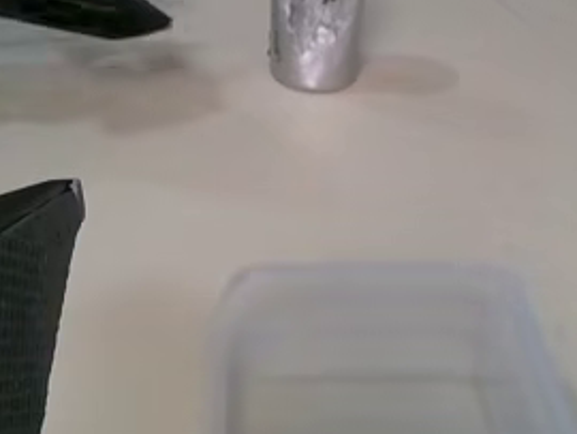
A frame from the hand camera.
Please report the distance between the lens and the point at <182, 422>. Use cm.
It's roughly 28.1 cm from the lens.
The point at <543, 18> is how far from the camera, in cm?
The depth is 56.9 cm.
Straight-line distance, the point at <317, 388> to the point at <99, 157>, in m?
My estimate is 0.169 m.
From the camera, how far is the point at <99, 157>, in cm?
40.1 cm.
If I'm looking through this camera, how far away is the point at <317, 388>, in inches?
Roughly 11.7 in from the viewpoint.
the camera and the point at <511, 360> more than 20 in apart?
No
